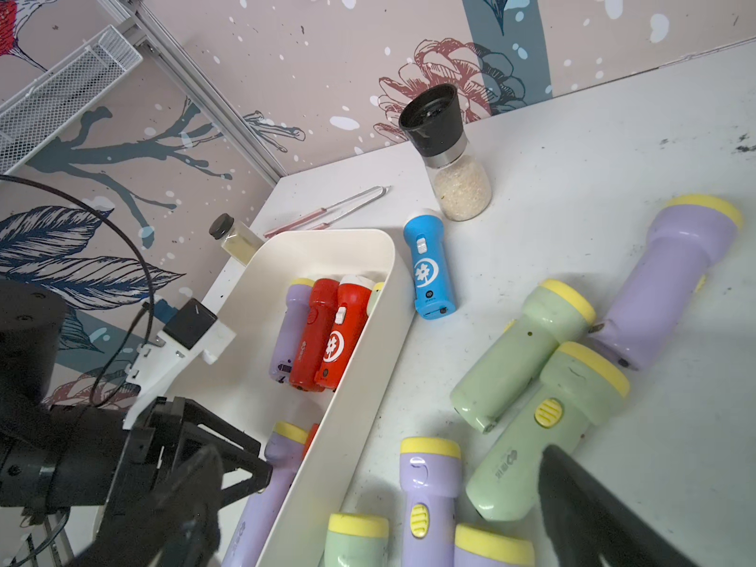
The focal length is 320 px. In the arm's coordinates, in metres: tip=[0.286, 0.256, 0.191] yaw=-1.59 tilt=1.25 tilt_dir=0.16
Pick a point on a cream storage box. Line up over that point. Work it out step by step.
Cream storage box: pixel (362, 343)
Spot straight below the gripper: (512, 533)
Error right in the image ≈ -0.074 m
Error up in the image ≈ 0.116 m
Image right, in the arm's axes = (cos(yaw), sin(yaw)) = (cos(-1.59), sin(-1.59)) = (-0.019, -1.000)
Image up, in the arm's axes = (-sin(yaw), cos(yaw)) = (1.000, -0.019)
Move = error right × image right + error up × image up = -0.074 × (-0.019, -1.000) + 0.116 × (1.000, -0.019) = (0.117, 0.072) m
Target = tip + move = (0.286, 0.256) + (0.117, 0.072) = (0.403, 0.328) m
Distance to move = √(0.117² + 0.072²) = 0.137 m
Lined up before the move (within 0.02 m)? 0.137 ≥ 0.02, so no
